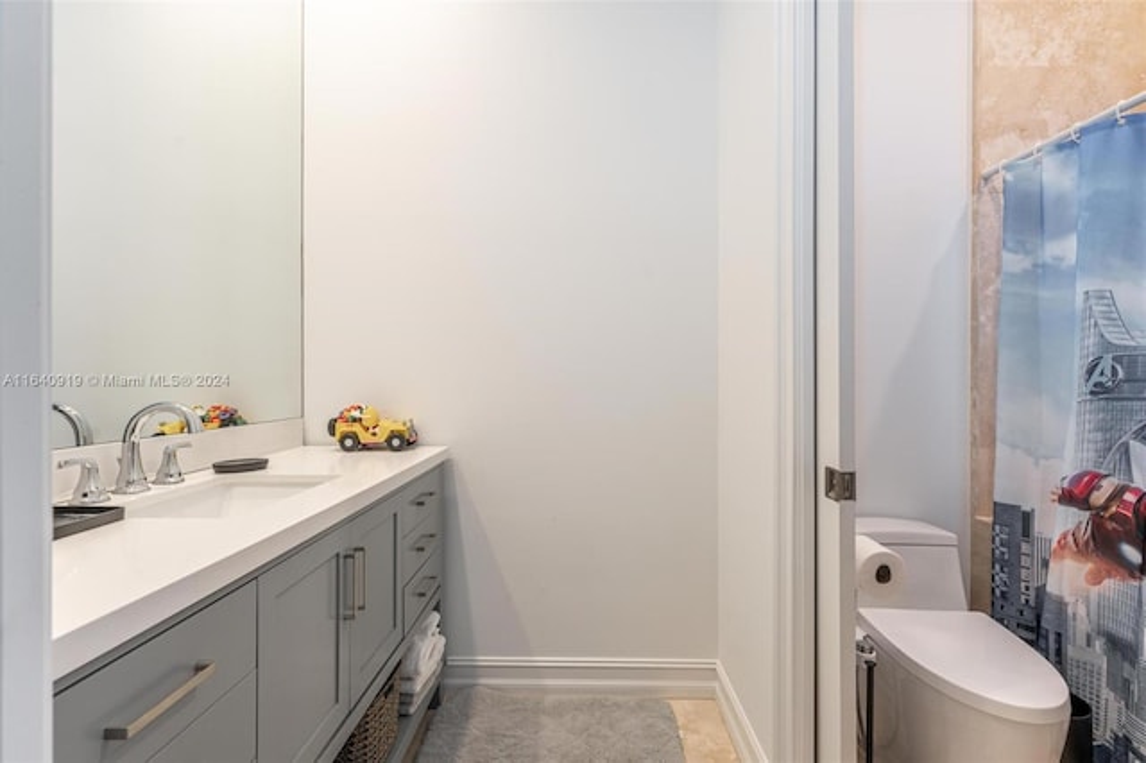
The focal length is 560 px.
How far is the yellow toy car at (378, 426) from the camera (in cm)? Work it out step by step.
Edge pixels: (326, 430), (416, 428)
Real span ≈ 29.9 cm
Apparent span = sqrt((416 - 326)^2 + (430 - 428)^2) = 90 px
Depth = focal length * real span / apparent span = 560 * 29.9 / 90 = 186.0 cm
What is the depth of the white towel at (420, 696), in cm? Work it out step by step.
Edge pixels: (440, 666), (400, 715)
Real span ≈ 17.9 cm
Apparent span = sqrt((440 - 400)^2 + (715 - 666)^2) = 63 px
Depth = focal length * real span / apparent span = 560 * 17.9 / 63 = 159.1 cm
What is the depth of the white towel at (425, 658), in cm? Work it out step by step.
Edge pixels: (436, 634), (411, 678)
Real span ≈ 14.8 cm
Apparent span = sqrt((436 - 411)^2 + (678 - 634)^2) = 51 px
Depth = focal length * real span / apparent span = 560 * 14.8 / 51 = 162.5 cm
